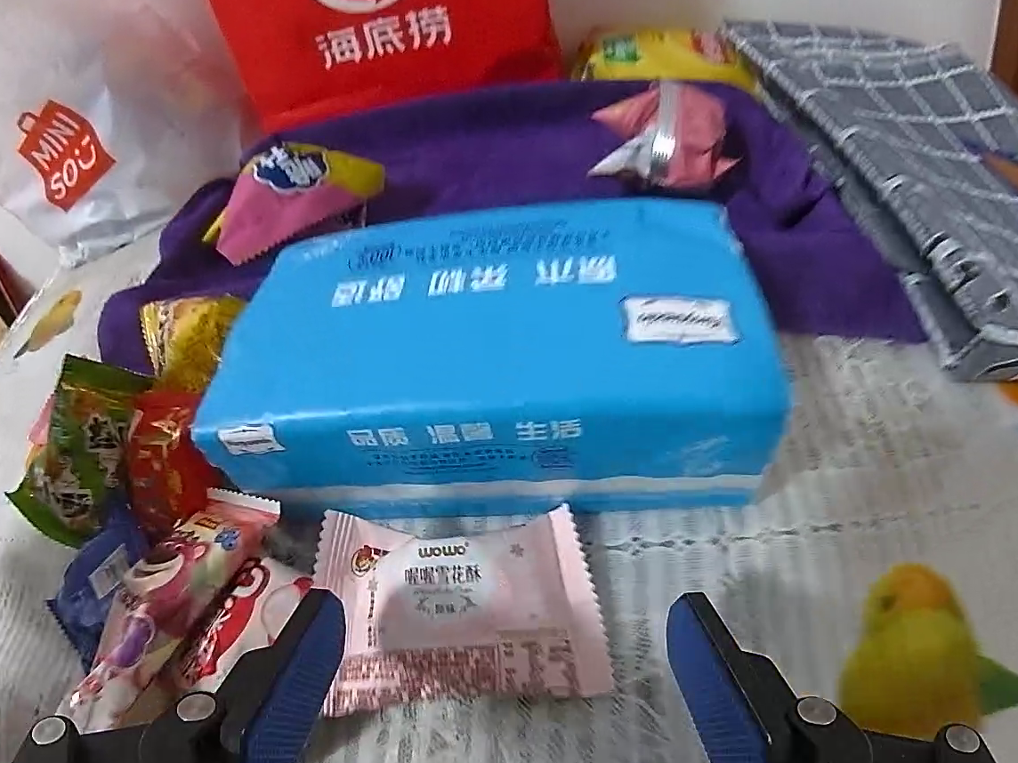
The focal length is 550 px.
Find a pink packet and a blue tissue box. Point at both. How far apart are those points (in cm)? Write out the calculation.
Pink packet: pixel (181, 575), depth ≈ 13.2 cm
Blue tissue box: pixel (586, 355), depth ≈ 12.2 cm
Gap across the image ≈ 12.3 cm
Depth gap = 13.2 - 12.2 = 1.0 cm
Total distance = sqrt(gap across the image^2 + depth gap^2) = sqrt(12.3^2 + 1.0^2) = 12.3 cm
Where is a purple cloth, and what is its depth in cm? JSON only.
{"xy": [518, 142], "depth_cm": 30.6}
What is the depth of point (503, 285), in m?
0.136
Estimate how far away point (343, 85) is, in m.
0.310
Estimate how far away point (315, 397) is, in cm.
12.9
